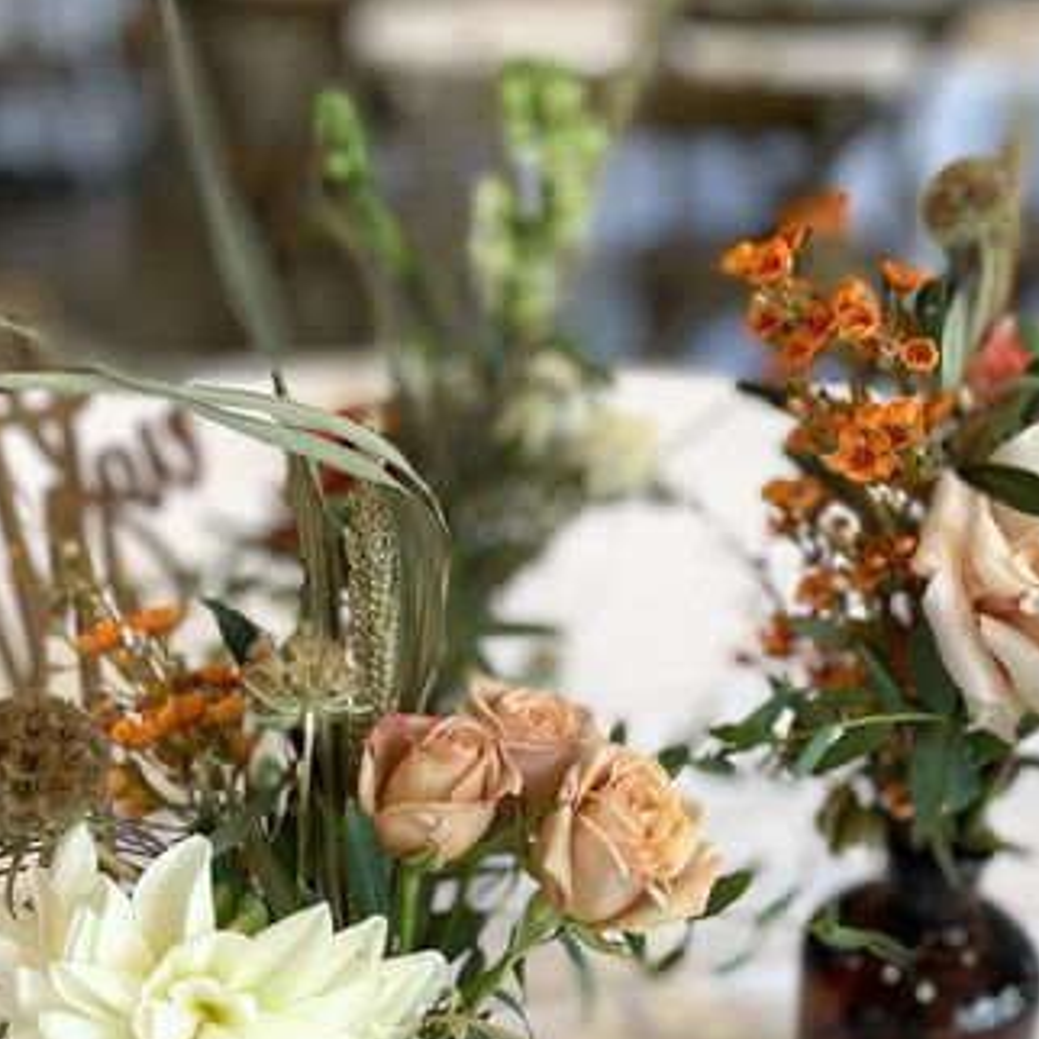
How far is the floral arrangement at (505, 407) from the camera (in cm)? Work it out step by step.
Opposite edges: (375, 162), (454, 679)
Actual span: about 26.3 cm
Apparent span = sqrt((454 - 375)^2 + (679 - 162)^2) = 523 px
Focal length: about 1630 px
Distance from the camera = focal length * actual span / apparent span = 1630 * 26.3 / 523 = 82.0 cm
